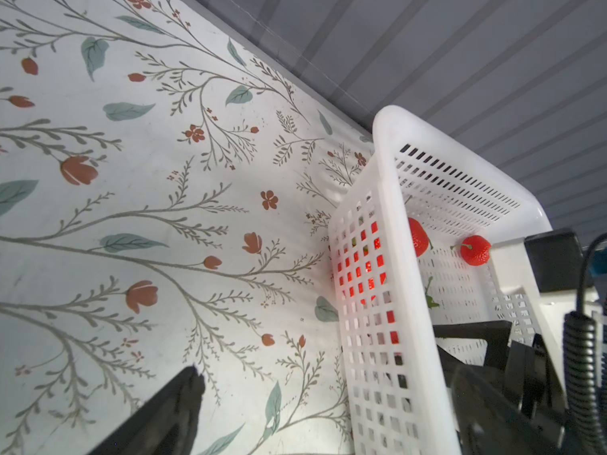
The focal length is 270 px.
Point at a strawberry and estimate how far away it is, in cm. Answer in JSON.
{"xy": [476, 248], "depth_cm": 36.4}
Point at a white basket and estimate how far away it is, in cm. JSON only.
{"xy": [468, 199], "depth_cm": 29.6}
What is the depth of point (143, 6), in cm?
20.8
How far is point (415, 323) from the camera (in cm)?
12.1
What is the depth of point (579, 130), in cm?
37.2
